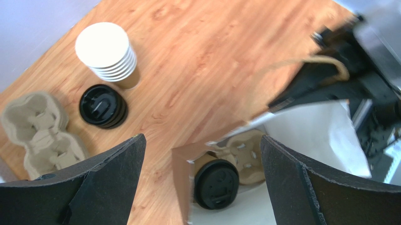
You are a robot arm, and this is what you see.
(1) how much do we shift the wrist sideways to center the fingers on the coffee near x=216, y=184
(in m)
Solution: Right: 0.02 metres
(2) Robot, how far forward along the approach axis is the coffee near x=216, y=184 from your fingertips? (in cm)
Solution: 5 centimetres
